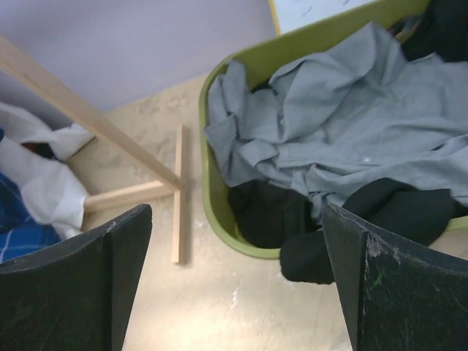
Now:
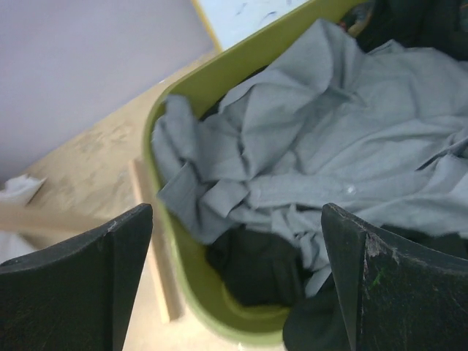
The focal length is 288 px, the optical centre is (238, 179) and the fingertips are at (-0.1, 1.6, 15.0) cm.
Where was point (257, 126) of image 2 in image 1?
[298, 97]
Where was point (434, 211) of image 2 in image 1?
[435, 176]
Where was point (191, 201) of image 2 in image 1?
[228, 146]
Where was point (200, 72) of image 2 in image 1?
[260, 48]
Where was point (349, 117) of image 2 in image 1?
[380, 108]
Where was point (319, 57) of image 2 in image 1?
[364, 51]
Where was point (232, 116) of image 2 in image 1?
[279, 91]
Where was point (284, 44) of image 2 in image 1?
[337, 39]
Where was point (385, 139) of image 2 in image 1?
[407, 128]
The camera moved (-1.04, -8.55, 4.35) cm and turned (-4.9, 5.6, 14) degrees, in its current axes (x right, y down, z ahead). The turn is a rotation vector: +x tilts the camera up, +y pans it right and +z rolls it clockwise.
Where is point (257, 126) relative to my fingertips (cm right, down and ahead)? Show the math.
In image 1: (298, 97)
Lens distortion: small
Without the rotation = (298, 97) rotated by (4.9, -5.6, -14) degrees = (246, 62)
Parallax in y = 62 − 126 = -64 px
Pixels from centre = 62 − 179 = -117 px
Depth = (focal length × move down − pixels from centre × move ahead) ÷ parallax = (288 × (-8.55) − (-117) × 4.35) ÷ (-64) = (-2462.4 − (-508.95)) ÷ (-64) = -1953.45 ÷ (-64) = 30.5 cm
Right of the camera = (x − centre x) × depth ÷ focal length = (257 − 238) × 30.5 ÷ 288 = 2.0 cm
Down from the camera = (y − centre y) × depth ÷ focal length = (126 − 179) × 30.5 ÷ 288 = -5.6 cm
Offset = (right, down, depth) − fingertips = (2.0, -5.6, 30.5) − (-0.1, 1.6, 15.0) = (2.1, -7.2, 15.5) cm
Between the fingers? no
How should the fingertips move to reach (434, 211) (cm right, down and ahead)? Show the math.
In image 1: (435, 176)
Lens distortion: small
Without the rotation = (435, 176) rotated by (4.9, -5.6, -14) degrees = (389, 110)
Parallax in y = 110 − 211 = -101 px
Pixels from centre = 110 − 179 = -69 px
Depth = (focal length × move down − pixels from centre × move ahead) ÷ parallax = (288 × (-8.55) − (-69) × 4.35) ÷ (-101) = (-2462.4 − (-300.15)) ÷ (-101) = -2162.25 ÷ (-101) = 21.4 cm
Right of the camera ≈ 14.8 cm
Down from the camera ≈ 2.4 cm
Offset = (right, down, depth) − fingertips = (14.8, 2.4, 21.4) − (-0.1, 1.6, 15.0) = (14.9, 0.8, 6.4) cm
Between the fingers? no
